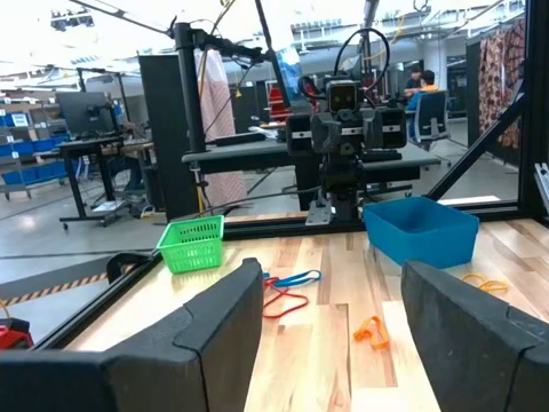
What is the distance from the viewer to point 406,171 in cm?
107.8

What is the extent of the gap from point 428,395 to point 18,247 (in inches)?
177.66

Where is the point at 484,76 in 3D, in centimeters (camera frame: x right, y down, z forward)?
(280.9, -173.9, 475.7)

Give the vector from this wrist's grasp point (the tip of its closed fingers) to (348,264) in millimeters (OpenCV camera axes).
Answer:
(103, 76, 491)

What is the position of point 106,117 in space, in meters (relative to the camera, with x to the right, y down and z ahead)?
(-1.868, -0.992, 4.279)

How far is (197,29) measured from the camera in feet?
3.800

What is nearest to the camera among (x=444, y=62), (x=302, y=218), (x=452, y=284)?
(x=452, y=284)

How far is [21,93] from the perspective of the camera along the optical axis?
5.320m

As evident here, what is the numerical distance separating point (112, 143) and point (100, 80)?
1500mm

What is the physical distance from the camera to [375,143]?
55.1 centimetres

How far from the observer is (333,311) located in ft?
1.550

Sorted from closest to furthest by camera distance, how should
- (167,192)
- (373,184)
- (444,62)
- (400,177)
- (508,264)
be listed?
(508,264), (400,177), (373,184), (167,192), (444,62)

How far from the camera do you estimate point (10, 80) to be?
5.213m

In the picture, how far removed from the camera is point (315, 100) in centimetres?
65.3

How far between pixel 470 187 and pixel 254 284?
404.2cm

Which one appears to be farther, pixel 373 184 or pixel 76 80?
pixel 76 80

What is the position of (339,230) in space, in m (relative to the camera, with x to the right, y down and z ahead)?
(0.133, 0.050, 0.752)

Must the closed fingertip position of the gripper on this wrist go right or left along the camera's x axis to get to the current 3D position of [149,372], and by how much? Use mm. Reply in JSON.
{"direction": "left", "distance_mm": 33}

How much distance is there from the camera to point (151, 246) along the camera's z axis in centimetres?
347.3

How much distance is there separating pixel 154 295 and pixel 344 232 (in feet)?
1.227

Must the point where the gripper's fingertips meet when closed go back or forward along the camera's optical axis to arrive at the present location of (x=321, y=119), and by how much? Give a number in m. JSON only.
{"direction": "forward", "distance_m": 0.445}

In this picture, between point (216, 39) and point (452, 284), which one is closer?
point (452, 284)

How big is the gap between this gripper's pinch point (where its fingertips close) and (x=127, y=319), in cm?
49.6

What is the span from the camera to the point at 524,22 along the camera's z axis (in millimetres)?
616

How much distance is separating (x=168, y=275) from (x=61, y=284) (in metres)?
2.683

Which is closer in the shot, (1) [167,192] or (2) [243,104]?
(1) [167,192]

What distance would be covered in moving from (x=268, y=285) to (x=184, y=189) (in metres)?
3.389
